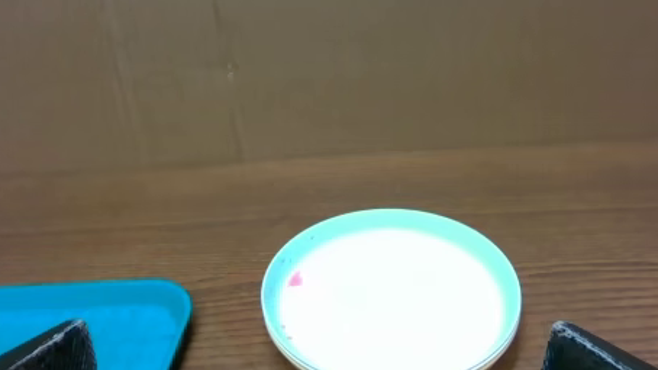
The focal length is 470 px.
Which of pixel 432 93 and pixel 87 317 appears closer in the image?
pixel 87 317

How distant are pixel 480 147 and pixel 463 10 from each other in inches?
6.83

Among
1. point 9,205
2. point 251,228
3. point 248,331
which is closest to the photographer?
point 248,331

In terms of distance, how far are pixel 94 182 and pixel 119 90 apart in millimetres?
129

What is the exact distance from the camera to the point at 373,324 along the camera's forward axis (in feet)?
1.120

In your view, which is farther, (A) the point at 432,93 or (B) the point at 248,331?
(A) the point at 432,93

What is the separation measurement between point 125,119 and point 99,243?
0.692ft

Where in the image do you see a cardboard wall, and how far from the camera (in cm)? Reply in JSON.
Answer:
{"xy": [321, 32], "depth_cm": 55.9}

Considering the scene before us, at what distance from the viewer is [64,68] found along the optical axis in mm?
605

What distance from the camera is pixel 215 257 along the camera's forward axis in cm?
44.7

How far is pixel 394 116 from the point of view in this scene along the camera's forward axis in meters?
0.602

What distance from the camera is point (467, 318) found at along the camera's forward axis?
33.4 centimetres

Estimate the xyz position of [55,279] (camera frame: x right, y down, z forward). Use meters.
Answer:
(-0.259, 0.089, 0.437)

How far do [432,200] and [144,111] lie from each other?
398mm

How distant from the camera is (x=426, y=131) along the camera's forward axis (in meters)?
0.607

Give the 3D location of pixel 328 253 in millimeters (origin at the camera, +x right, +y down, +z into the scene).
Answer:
(-1, 58, 406)

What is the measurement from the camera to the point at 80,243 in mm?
493

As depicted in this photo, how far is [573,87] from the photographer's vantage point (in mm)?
566
